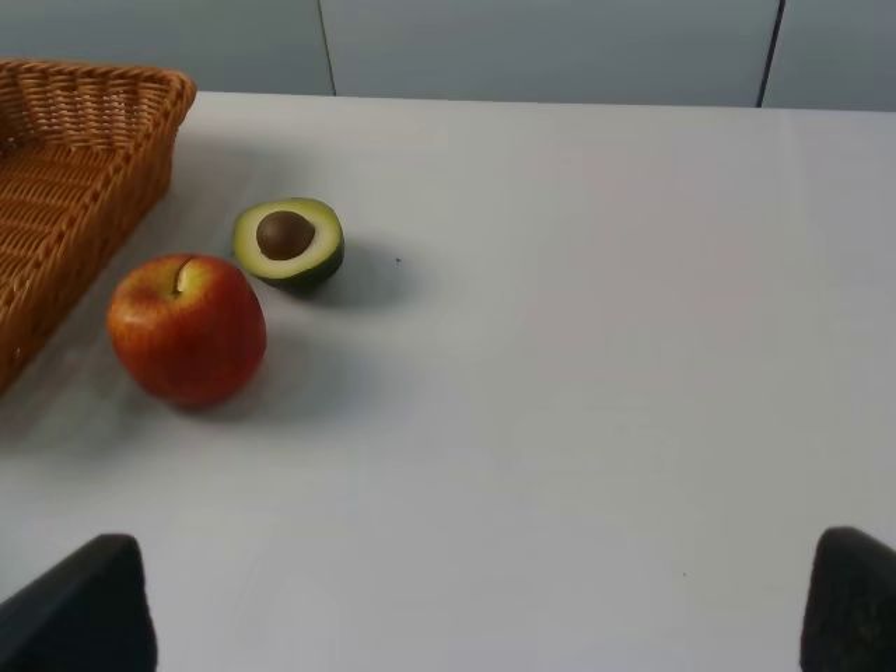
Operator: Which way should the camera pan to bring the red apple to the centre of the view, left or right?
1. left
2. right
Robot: 1.
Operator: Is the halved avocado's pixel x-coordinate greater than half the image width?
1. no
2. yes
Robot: 1.
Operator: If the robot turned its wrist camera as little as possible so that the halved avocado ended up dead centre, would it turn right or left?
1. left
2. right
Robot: 1.
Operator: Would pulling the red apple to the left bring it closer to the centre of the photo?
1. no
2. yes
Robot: 1.
